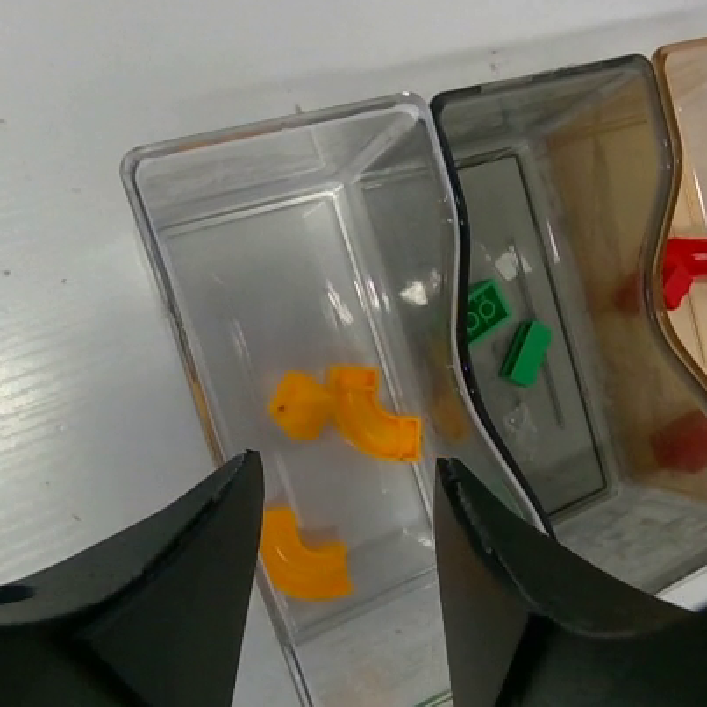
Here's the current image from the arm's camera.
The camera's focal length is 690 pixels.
Operator: The small green lego located at (525, 357), left or right of the fingertips, and how much? In cm, please. Roughly is fine. Format: JSON Use signs: + is left.
Robot: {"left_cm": -6}
